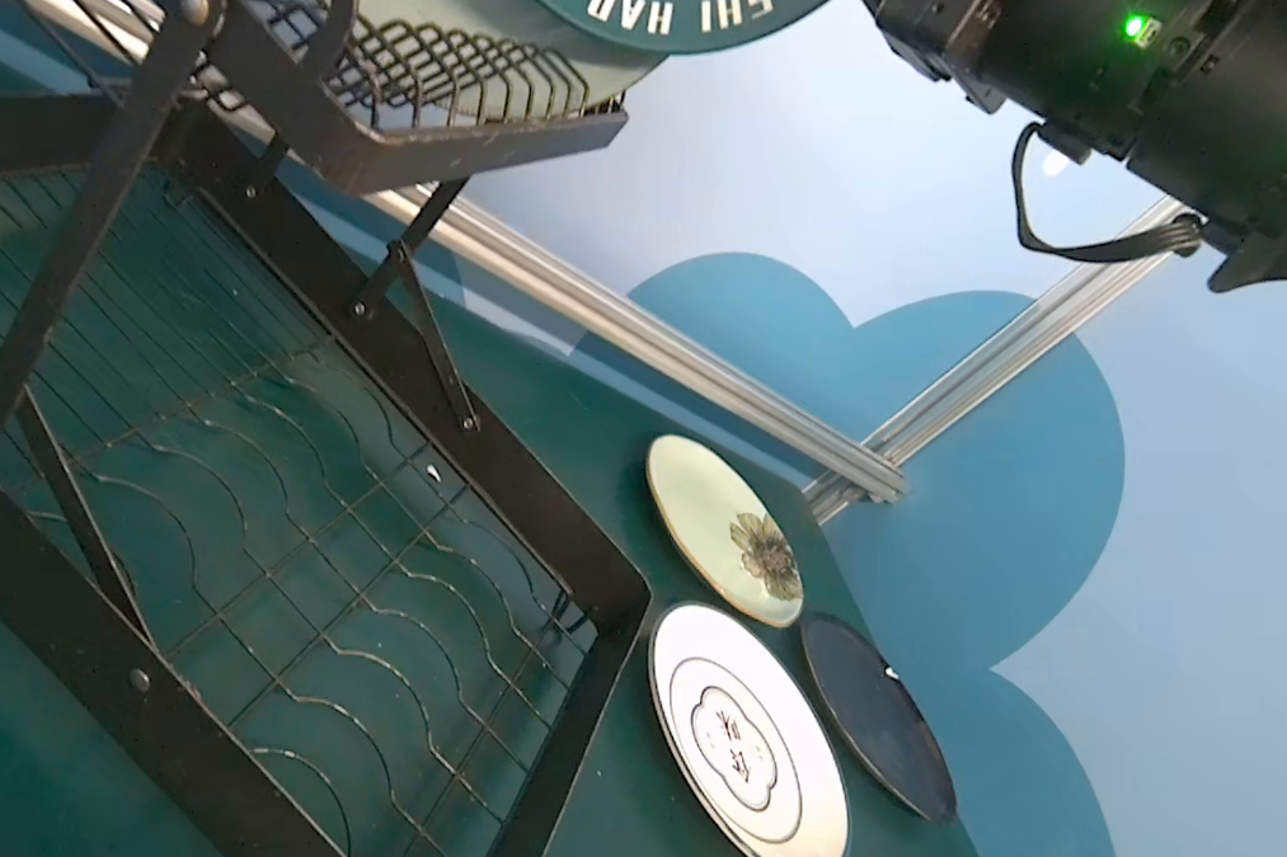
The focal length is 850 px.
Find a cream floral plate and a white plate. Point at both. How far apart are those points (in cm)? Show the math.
Cream floral plate: at (724, 531), depth: about 79.6 cm
White plate: at (741, 726), depth: about 62.4 cm
Difference across the image: about 12.0 cm
Depth difference = 79.6 - 62.4 = 17.2 cm
Distance = sqrt(difference across the image^2 + depth difference^2) = sqrt(12.0^2 + 17.2^2) = 21.0 cm
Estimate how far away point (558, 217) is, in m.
0.72
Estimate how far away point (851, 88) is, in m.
0.70
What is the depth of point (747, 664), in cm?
67.0
